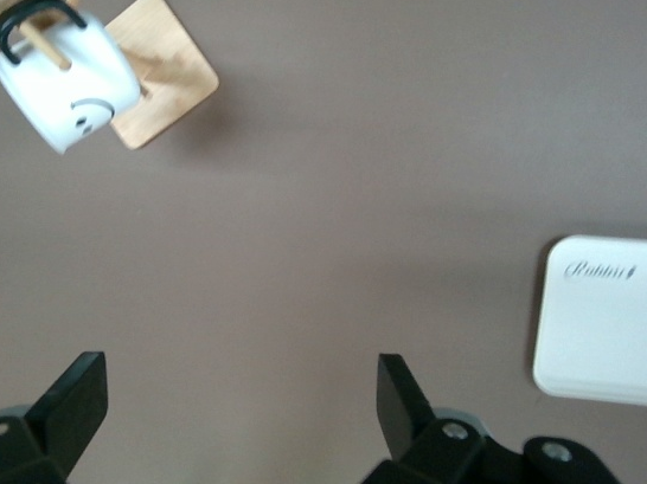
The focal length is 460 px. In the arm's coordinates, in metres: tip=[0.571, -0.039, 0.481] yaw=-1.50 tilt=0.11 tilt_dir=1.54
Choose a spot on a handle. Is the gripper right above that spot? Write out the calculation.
Handle: pixel (24, 10)
Going straight down, the gripper lands at: (303, 222)
Gap right in the picture ≈ -0.182 m
Gap up in the picture ≈ 0.192 m
Picture right, in the arm's axes = (cos(yaw), sin(yaw)) = (cos(-1.50), sin(-1.50)) = (0.071, -0.997)
Picture up, in the arm's axes = (-sin(yaw), cos(yaw)) = (0.997, 0.071)
Move = gap right × picture right + gap up × picture up = -0.182 × (0.071, -0.997) + 0.192 × (0.997, 0.071) = (0.179, 0.195) m
Goal = tip + move = (0.571, -0.039) + (0.179, 0.195) = (0.750, 0.156) m
Distance to move = √(0.179² + 0.195²) = 0.265 m
Lined up (within 0.02 m)? 0.265 ≥ 0.02, so no
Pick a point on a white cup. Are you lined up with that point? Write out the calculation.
White cup: pixel (66, 104)
Going straight down, the gripper lands at: (303, 222)
Gap right in the picture ≈ -0.166 m
Gap up in the picture ≈ 0.128 m
Picture right, in the arm's axes = (cos(yaw), sin(yaw)) = (cos(-1.50), sin(-1.50)) = (0.071, -0.997)
Picture up, in the arm's axes = (-sin(yaw), cos(yaw)) = (0.997, 0.071)
Move = gap right × picture right + gap up × picture up = -0.166 × (0.071, -0.997) + 0.128 × (0.997, 0.071) = (0.116, 0.175) m
Goal = tip + move = (0.571, -0.039) + (0.116, 0.175) = (0.687, 0.136) m
Distance to move = √(0.116² + 0.175²) = 0.210 m
Lined up (within 0.02 m)? 0.210 ≥ 0.02, so no
